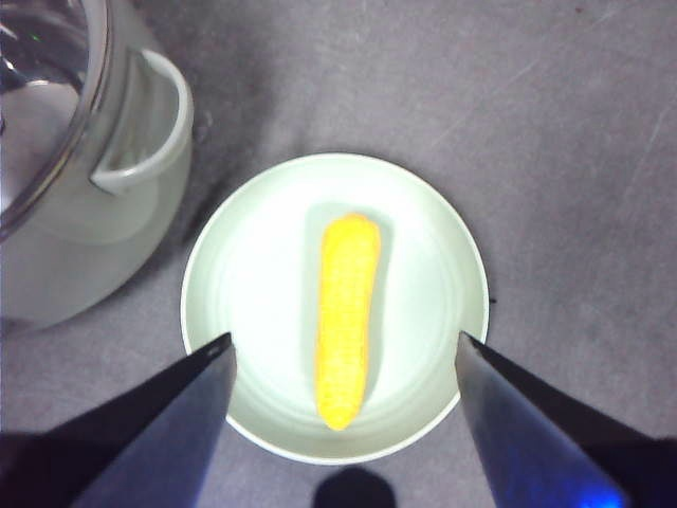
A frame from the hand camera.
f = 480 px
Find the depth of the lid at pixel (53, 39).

About 328 millimetres.

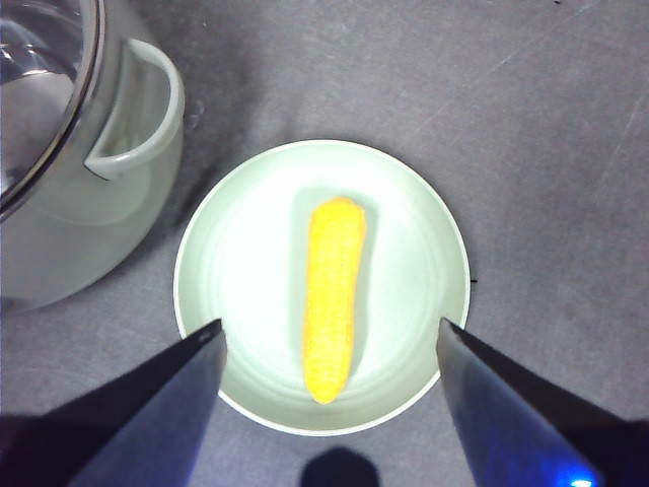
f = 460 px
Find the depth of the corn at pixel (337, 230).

About 302 millimetres.

